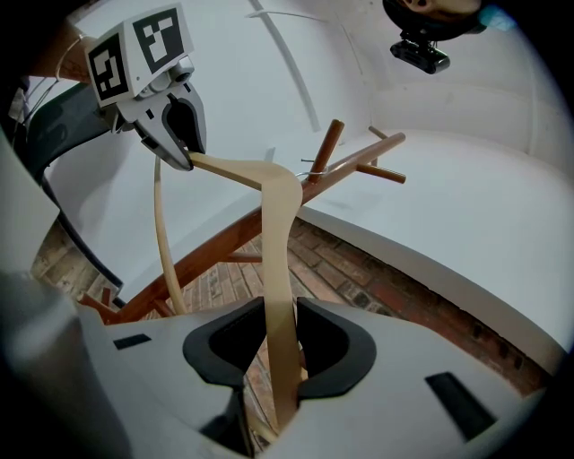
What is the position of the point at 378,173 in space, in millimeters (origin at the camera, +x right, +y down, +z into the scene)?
(152, -92, 195)

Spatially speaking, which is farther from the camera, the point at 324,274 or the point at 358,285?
the point at 324,274

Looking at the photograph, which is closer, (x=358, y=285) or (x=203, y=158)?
(x=203, y=158)

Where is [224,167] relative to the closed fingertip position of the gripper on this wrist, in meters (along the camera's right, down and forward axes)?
(-0.065, -0.122, 0.032)

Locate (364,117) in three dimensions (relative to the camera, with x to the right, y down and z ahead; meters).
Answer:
(0.753, -1.084, 1.005)

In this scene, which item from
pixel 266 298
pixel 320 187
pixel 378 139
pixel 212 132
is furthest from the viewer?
pixel 378 139

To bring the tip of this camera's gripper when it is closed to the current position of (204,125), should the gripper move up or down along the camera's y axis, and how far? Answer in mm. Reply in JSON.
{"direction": "up", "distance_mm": 217}

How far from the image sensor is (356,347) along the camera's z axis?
4.1cm

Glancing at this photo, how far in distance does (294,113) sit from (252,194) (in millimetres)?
630

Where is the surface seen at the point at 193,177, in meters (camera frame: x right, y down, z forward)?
(-0.503, -0.267, 0.612)

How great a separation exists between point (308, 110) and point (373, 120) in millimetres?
875

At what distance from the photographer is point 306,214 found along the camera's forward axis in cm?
54.3

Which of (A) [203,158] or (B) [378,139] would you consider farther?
(B) [378,139]

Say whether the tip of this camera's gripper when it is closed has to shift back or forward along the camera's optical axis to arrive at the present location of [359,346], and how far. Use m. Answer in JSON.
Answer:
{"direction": "back", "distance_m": 0.065}

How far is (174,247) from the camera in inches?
25.12

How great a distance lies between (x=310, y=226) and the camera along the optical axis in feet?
1.965

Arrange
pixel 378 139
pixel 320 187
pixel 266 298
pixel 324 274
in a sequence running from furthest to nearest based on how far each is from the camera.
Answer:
pixel 378 139
pixel 324 274
pixel 320 187
pixel 266 298

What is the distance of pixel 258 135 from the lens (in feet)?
2.381

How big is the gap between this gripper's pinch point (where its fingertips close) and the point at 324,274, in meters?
0.326

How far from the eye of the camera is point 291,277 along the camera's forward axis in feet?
1.443

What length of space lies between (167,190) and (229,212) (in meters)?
0.365

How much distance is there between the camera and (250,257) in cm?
20.3

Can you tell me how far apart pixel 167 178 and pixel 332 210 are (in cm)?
80.5

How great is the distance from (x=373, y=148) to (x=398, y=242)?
8.05 inches

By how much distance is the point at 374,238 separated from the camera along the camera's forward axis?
283 mm

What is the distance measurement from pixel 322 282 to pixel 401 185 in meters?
0.397

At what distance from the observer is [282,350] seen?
0.084 metres
